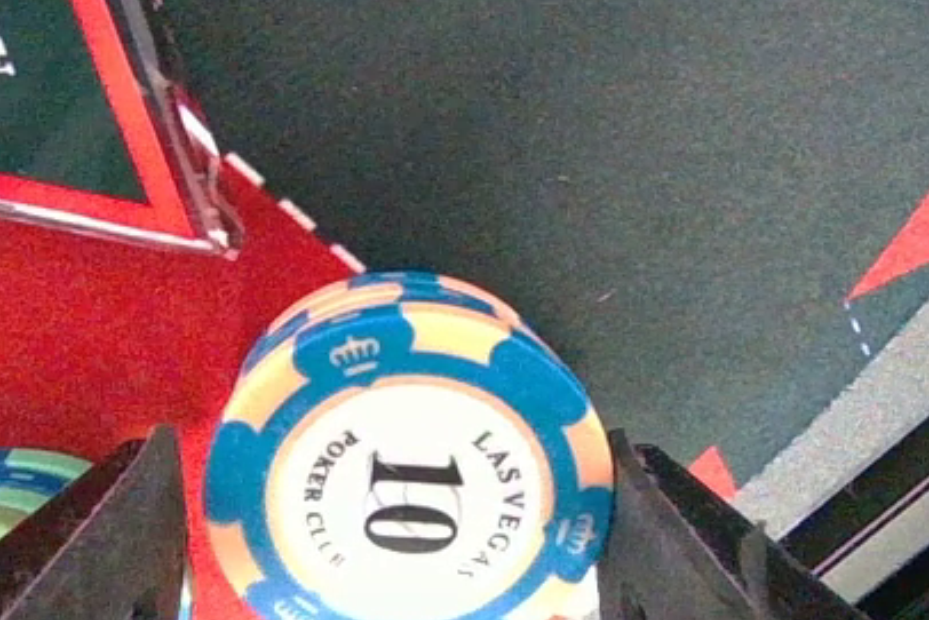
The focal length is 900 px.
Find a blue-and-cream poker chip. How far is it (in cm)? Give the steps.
Position in the image: (413, 467)
Endpoints: (234, 392), (586, 568)
Size in the image = √((586 − 234)² + (568 − 392)²) = 394 px
Actual size ≈ 3.9 cm
Distance from the camera = focal length × actual size / size in the image = 900 × 3.9 / 394 = 8.9 cm
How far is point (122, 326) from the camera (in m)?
0.103
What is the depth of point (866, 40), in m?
0.096
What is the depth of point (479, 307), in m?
0.087
